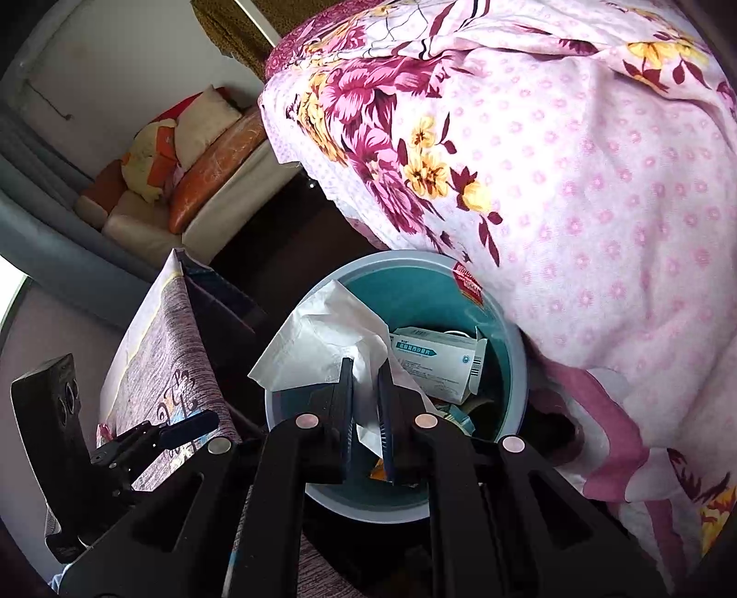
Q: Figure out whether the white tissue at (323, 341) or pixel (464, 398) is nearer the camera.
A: white tissue at (323, 341)
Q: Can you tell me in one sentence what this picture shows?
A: A black gripper holds something over a round bin with a small box in it, next to a bed with floral bedding, with a sofa and cushions in the background.
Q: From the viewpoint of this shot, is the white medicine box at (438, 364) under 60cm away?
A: yes
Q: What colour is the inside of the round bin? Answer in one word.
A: Teal
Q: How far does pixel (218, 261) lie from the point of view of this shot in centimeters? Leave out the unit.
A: 122.4
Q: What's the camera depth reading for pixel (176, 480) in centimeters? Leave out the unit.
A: 4.7
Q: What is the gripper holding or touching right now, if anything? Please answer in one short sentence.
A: The gripper is holding a crumpled white tissue.
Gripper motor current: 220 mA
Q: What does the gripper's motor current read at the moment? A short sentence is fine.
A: The gripper motor current reads 220 mA.
